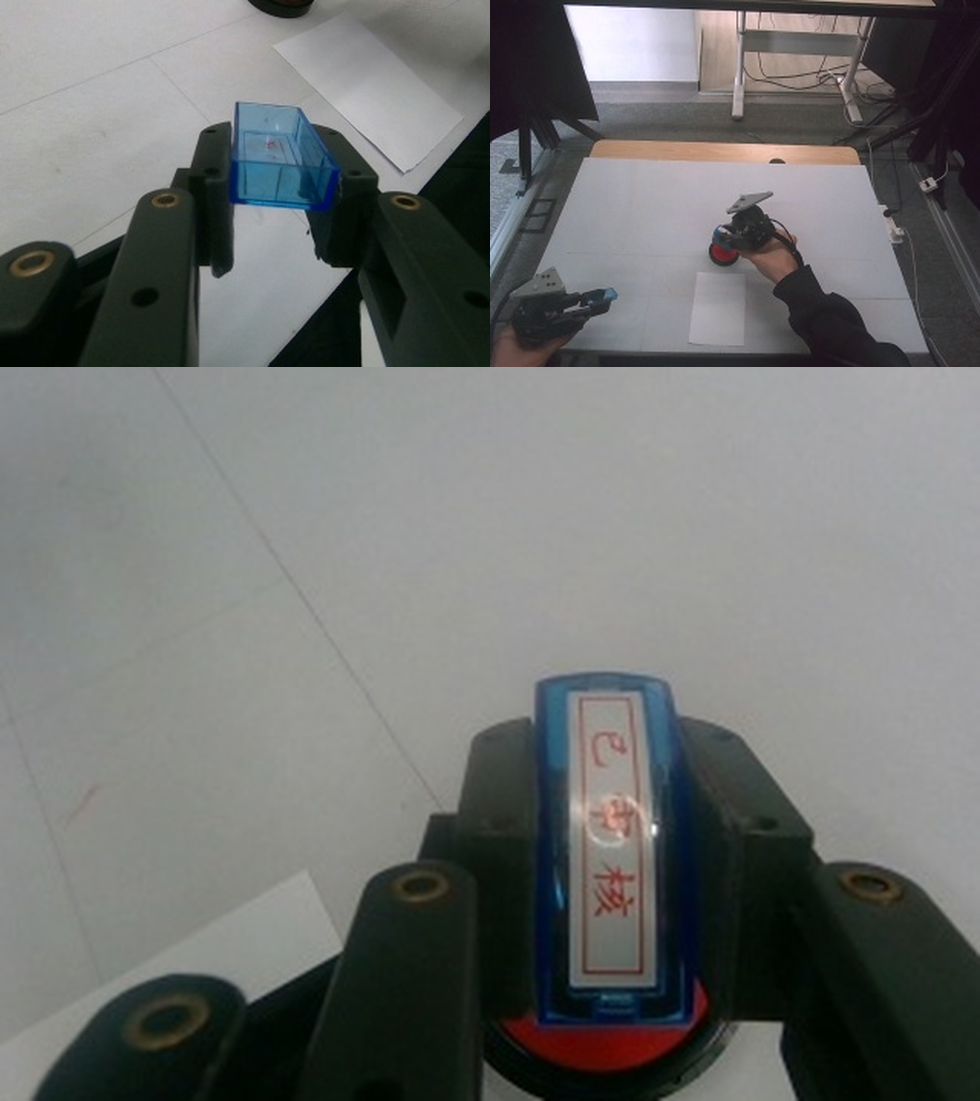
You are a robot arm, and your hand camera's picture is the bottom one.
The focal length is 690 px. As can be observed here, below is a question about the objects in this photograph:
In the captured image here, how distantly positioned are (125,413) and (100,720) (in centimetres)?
14.2

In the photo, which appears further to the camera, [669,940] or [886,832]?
[886,832]

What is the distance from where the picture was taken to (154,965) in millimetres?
174

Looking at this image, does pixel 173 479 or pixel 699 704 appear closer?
pixel 699 704

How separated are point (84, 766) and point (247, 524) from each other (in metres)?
0.095

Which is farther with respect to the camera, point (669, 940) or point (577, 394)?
point (577, 394)

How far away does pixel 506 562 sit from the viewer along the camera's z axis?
0.724 feet

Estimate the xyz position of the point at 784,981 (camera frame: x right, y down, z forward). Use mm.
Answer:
(32, 27, 74)

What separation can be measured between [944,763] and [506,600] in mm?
129

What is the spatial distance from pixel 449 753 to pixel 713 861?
0.119 meters

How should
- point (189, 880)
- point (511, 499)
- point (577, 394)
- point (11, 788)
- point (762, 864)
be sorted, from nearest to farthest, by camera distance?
point (762, 864) → point (189, 880) → point (11, 788) → point (511, 499) → point (577, 394)

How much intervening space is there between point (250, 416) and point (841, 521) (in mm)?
217

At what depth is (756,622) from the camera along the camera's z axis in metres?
0.198

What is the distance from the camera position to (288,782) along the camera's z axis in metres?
0.194

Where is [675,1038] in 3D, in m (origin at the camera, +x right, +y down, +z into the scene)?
(0.038, 0.062, 0.138)

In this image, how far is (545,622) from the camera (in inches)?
8.18

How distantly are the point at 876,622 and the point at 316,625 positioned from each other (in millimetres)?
167

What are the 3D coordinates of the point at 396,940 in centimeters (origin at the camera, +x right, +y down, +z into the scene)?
(-0.8, 1.9, 6.3)

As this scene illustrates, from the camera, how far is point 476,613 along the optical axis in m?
0.213

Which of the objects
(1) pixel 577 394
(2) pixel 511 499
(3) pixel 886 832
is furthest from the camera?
(1) pixel 577 394

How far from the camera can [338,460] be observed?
0.252 m

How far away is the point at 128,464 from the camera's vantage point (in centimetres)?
26.5

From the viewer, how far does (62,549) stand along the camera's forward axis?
248 mm
